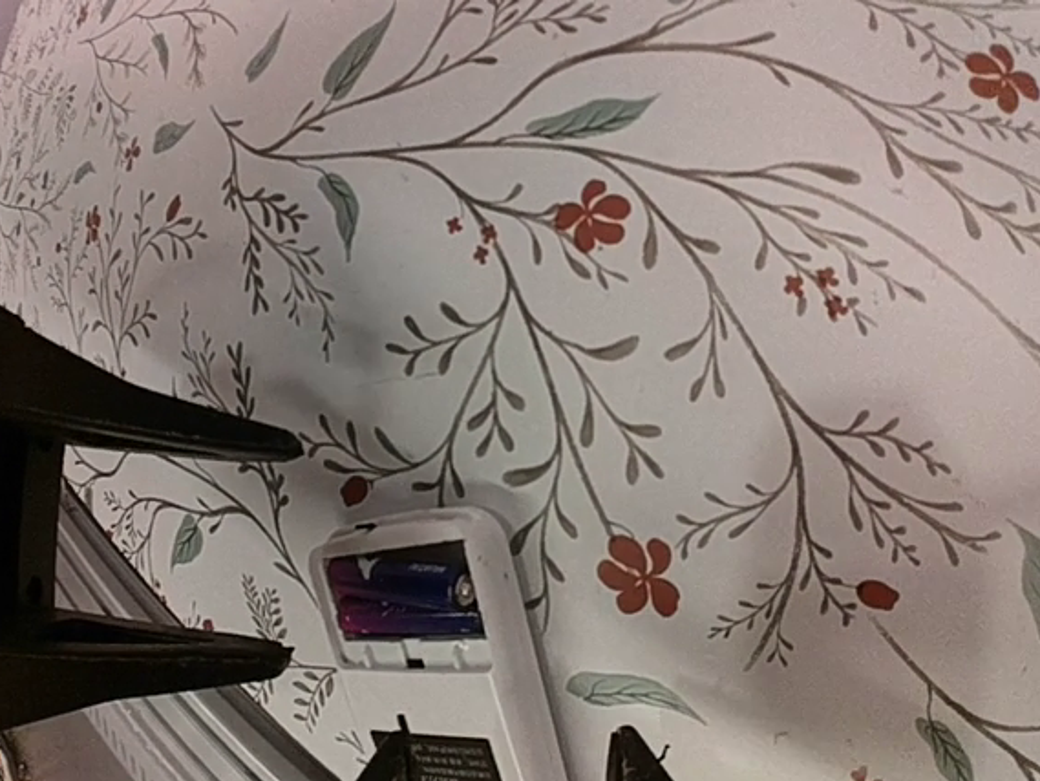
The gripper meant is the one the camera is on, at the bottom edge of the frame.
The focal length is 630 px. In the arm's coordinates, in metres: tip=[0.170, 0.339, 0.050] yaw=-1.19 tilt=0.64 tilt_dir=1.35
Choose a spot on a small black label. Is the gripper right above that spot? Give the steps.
Small black label: pixel (456, 767)
Where the gripper would land: (609, 658)
Gap right in the image ~ -0.030 m
Gap up in the image ~ -0.028 m
Image right, in the arm's axes = (cos(yaw), sin(yaw)) = (cos(-1.19), sin(-1.19)) = (0.372, -0.928)
Image up, in the arm's axes = (-sin(yaw), cos(yaw)) = (0.928, 0.372)
Move = gap right * image right + gap up * image up = -0.030 * (0.372, -0.928) + (-0.028) * (0.928, 0.372) = (-0.037, 0.017) m
Goal = tip + move = (0.170, 0.339) + (-0.037, 0.017) = (0.133, 0.356) m
Distance to move = sqrt((-0.037)**2 + 0.017**2) = 0.041 m
Lined up (within 0.02 m)? 0.041 >= 0.02, so no
